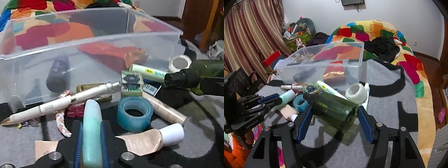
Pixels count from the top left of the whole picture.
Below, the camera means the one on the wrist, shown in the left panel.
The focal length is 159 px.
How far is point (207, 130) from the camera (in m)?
0.151
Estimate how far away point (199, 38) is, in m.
1.536
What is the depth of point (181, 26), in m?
2.058
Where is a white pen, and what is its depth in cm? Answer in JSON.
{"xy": [63, 103], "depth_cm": 16.8}
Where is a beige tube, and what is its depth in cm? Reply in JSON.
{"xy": [149, 138], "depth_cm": 13.6}
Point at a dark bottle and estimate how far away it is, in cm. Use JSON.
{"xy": [58, 74], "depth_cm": 17.8}
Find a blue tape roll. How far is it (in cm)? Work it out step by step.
Pixel: (134, 111)
Opposite edges: (116, 114), (152, 114)
Span in pixels = 152 - 116 = 36 px
Physical span ≈ 3.8 cm
Distance from the camera = focal length · physical span / span in pixels = 159 · 3.8 / 36 = 16.8 cm
